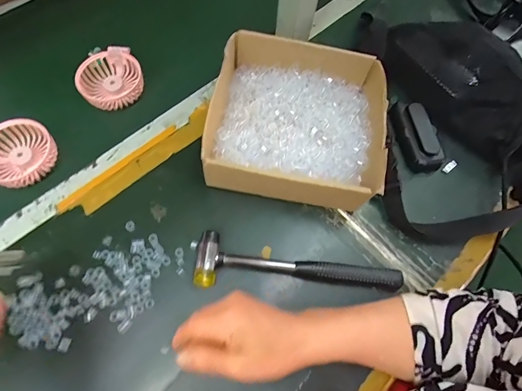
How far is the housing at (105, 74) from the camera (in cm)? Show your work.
Edge pixels: (74, 78), (143, 78)
Actual span parallel to the image plane: about 10.2 cm
Span in pixels = 143 - 74 = 69 px
Focal length: about 330 px
Distance = focal length * actual span / span in pixels = 330 * 10.2 / 69 = 48.8 cm
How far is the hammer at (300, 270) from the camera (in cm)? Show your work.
Edge pixels: (194, 268), (401, 272)
Actual span parallel to the image plane: about 23.9 cm
Span in pixels = sqrt((401 - 194)^2 + (272 - 268)^2) = 207 px
Distance = focal length * actual span / span in pixels = 330 * 23.9 / 207 = 38.1 cm
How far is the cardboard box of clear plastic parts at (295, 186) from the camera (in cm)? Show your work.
Edge pixels: (206, 117), (386, 150)
Actual span parallel to the image plane: about 23.9 cm
Span in pixels = sqrt((386 - 206)^2 + (150 - 117)^2) = 183 px
Distance = focal length * actual span / span in pixels = 330 * 23.9 / 183 = 43.1 cm
